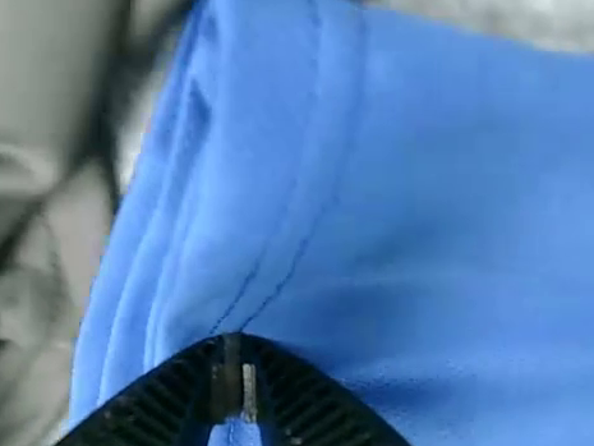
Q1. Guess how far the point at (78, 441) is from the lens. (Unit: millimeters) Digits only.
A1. 88

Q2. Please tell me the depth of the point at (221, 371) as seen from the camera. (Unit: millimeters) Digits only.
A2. 115

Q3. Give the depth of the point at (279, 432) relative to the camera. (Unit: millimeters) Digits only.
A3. 93

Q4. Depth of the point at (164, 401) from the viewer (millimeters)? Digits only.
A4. 98

